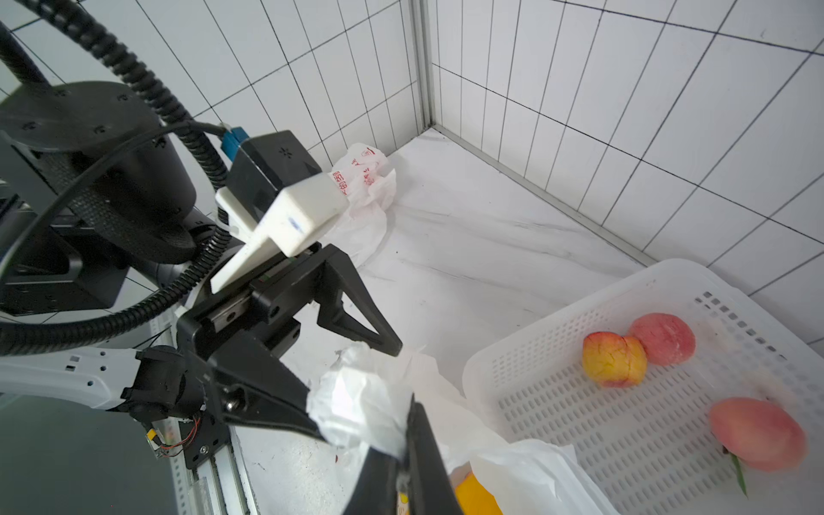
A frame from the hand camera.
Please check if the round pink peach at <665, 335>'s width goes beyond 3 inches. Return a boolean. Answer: False
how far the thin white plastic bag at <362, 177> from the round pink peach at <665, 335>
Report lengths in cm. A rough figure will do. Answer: 54
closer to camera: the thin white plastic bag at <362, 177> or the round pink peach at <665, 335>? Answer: round pink peach
